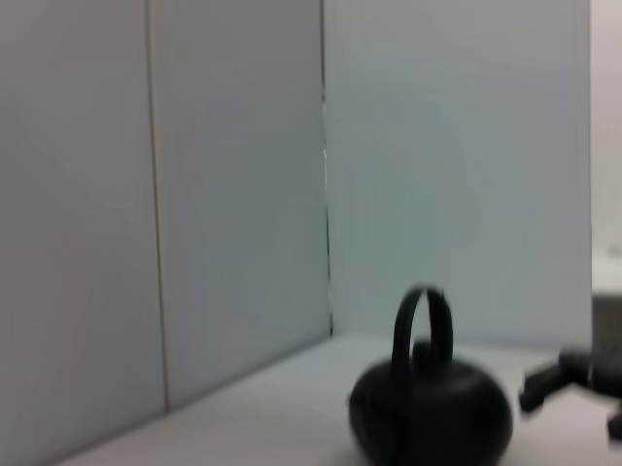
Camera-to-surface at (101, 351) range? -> Around 23.1 inches.
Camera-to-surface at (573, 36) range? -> Around 31.4 inches.
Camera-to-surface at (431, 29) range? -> Around 34.7 inches.
